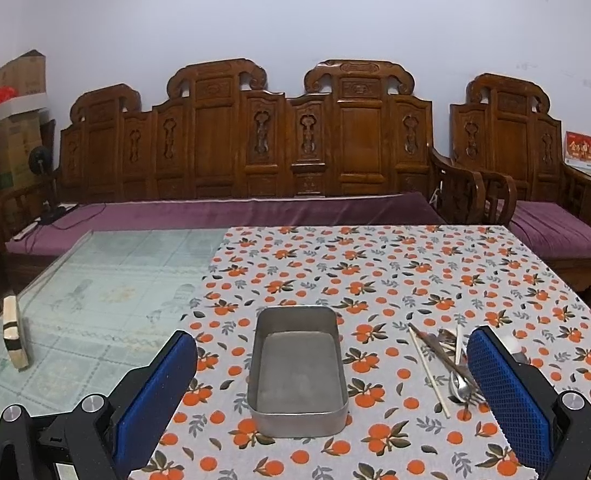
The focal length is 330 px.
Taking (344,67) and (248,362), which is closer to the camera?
(248,362)

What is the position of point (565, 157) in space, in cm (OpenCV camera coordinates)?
(148.7, -47.0, 136.7)

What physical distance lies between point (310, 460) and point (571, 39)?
2.253 m

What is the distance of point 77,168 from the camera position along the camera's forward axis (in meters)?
1.636

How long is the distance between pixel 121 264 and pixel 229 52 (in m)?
1.187

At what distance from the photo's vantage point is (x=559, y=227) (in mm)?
1063

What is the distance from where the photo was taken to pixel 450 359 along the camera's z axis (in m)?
0.459

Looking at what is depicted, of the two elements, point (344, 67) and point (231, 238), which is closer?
point (231, 238)

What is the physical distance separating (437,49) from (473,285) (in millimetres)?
1297

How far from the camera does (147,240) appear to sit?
91.4cm

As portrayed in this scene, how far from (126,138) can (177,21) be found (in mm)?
673

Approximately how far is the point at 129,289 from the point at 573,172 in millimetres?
1948

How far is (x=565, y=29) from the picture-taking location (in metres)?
1.137

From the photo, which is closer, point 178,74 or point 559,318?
point 559,318

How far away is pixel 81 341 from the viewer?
52.7 cm

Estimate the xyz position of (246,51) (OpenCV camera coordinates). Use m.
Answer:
(-0.262, -0.918, 1.444)

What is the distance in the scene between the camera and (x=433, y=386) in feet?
1.361

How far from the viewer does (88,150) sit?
1.612 metres

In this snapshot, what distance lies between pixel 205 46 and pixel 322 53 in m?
0.593

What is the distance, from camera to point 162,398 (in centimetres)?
8.7

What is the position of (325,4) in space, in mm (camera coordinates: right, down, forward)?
(110, -1139, 1317)

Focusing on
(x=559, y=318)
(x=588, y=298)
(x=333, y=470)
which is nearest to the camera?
(x=333, y=470)

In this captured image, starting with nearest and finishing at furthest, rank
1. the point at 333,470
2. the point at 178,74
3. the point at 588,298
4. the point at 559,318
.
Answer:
1. the point at 333,470
2. the point at 559,318
3. the point at 588,298
4. the point at 178,74
